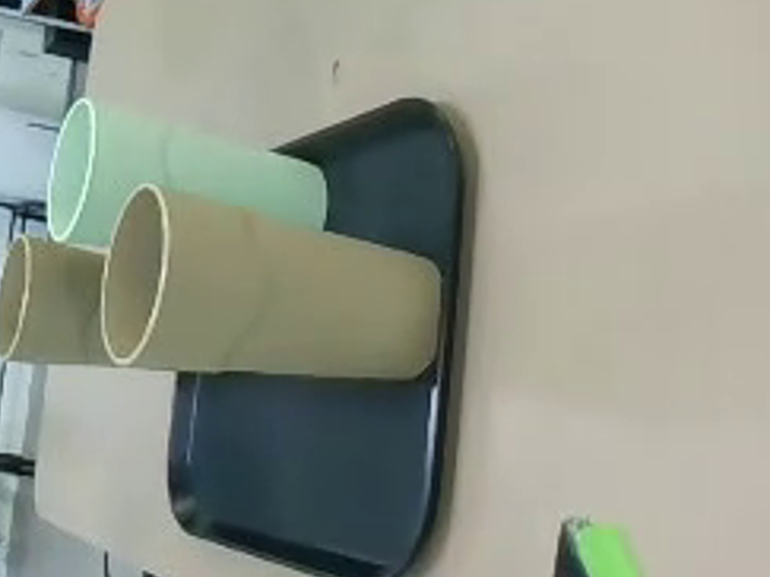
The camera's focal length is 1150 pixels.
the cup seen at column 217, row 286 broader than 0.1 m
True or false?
false

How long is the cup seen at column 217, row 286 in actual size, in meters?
0.166 m

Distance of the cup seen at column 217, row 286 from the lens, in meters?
0.507 m

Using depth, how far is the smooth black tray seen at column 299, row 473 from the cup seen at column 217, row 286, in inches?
8.6 in

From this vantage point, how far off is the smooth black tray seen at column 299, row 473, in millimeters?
682 mm

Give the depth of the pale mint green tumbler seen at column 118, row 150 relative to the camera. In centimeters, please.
63.3 cm

